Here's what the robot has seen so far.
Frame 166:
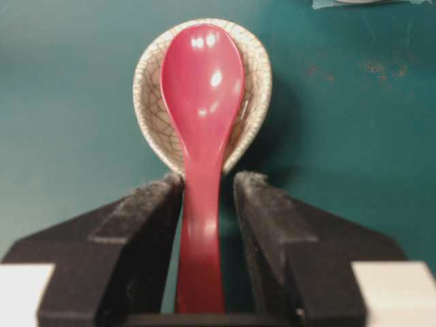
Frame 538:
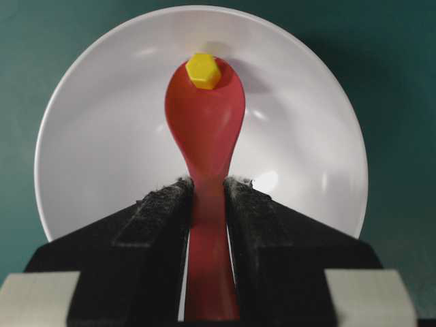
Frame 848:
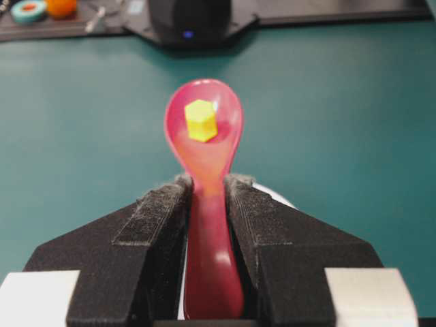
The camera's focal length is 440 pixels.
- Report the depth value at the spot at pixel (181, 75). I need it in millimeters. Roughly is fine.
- Roughly 588mm.
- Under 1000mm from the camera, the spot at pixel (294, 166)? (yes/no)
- Yes.
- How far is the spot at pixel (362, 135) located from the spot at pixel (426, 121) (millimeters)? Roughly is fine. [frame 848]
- Roughly 84mm.
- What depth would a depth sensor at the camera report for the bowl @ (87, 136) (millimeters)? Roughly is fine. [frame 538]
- Roughly 230mm.
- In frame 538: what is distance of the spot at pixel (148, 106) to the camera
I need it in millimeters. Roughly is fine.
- Roughly 241mm.
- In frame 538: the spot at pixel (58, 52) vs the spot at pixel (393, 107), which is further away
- The spot at pixel (58, 52).
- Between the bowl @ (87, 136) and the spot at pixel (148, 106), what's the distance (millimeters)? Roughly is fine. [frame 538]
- Roughly 36mm.
